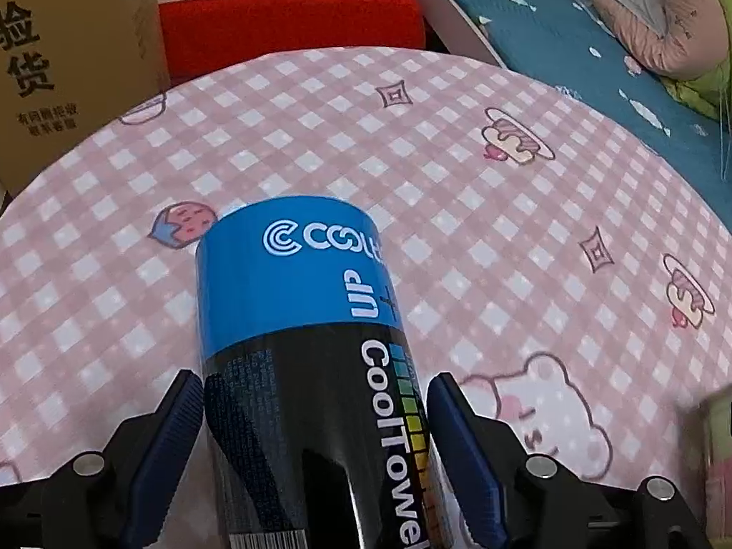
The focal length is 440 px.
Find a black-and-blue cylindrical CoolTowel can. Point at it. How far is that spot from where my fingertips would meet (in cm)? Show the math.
Where the fingertips would meet: at (313, 382), depth ≈ 13.1 cm
Black-and-blue cylindrical CoolTowel can: at (314, 400), depth ≈ 9.6 cm
Ahead = object depth - fingertip depth = 9.6 - 13.1 = -3.5 cm
Right of the fingertips ≈ 0.0 cm
Down from the fingertips ≈ -0.5 cm
Straight-line distance = sqrt(ahead^2 + right^2 + down^2) = sqrt((-3.5)^2 + 0.0^2 + (-0.5)^2) = 3.5 cm
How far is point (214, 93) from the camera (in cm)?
25.2
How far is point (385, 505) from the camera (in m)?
0.085
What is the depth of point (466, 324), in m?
0.185
